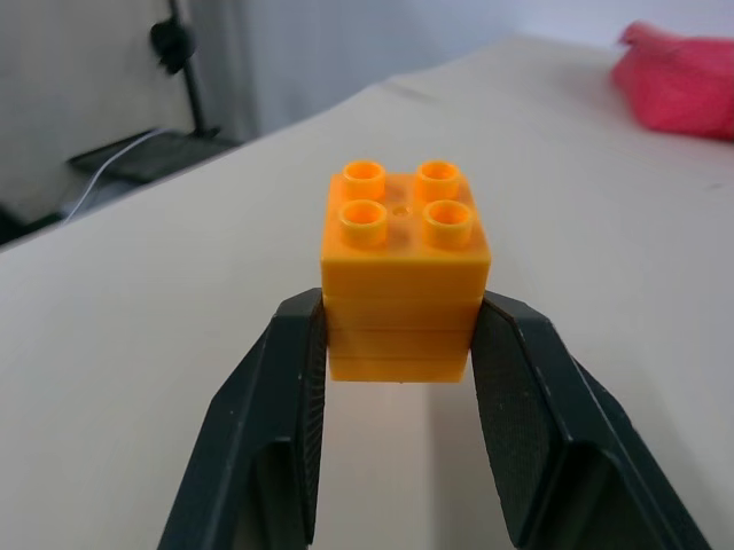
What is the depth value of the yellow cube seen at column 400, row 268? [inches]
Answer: approximately 3.3 inches
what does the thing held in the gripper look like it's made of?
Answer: it looks like it's made of plastic.
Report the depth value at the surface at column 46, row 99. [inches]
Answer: approximately 30.8 inches
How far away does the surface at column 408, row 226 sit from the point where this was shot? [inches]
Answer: approximately 3.5 inches
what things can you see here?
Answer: orange toy brick, dark gripper fingers, pale tabletop, reddish-pink object, dark stand
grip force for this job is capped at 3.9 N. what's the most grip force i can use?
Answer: you can use up to 3.9 N of grip force.
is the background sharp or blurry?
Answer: the background is blurry.
